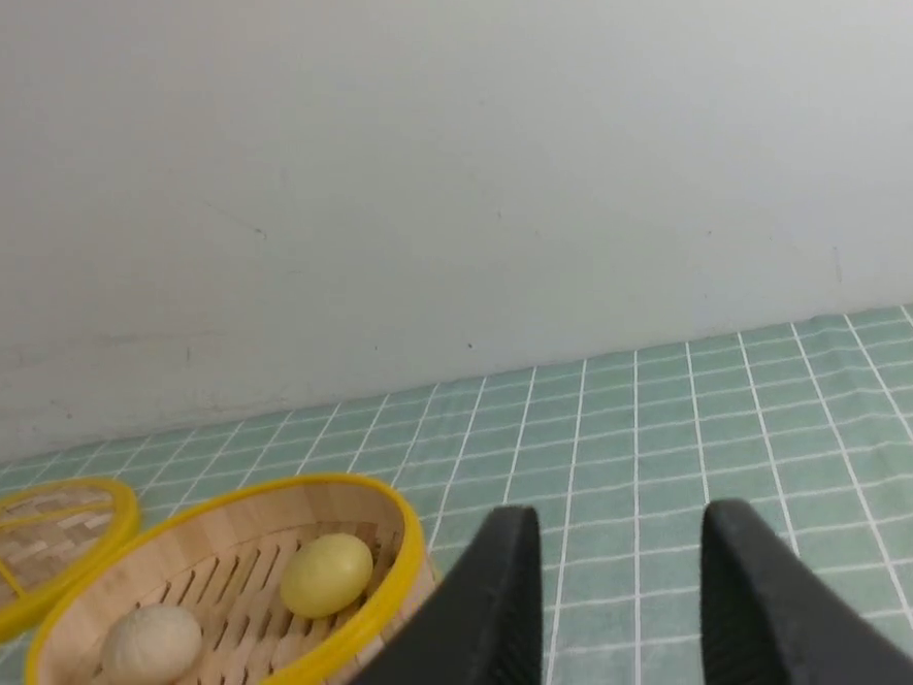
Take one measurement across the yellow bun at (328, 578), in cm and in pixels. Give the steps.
True size ≈ 4.6 cm
Edge pixels: (305, 544), (346, 605)
Apparent size = √((346 − 305)² + (605 − 544)²) = 73 px
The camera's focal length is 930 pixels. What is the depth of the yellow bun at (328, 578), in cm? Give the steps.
Depth = focal length × true size / apparent size = 930 × 4.6 / 73 = 58.6 cm
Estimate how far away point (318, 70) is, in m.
0.782
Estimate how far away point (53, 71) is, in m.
0.797
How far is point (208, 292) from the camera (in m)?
0.879
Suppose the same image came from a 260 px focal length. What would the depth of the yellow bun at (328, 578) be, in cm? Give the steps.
Depth = focal length × true size / apparent size = 260 × 4.6 / 73 = 16.4 cm
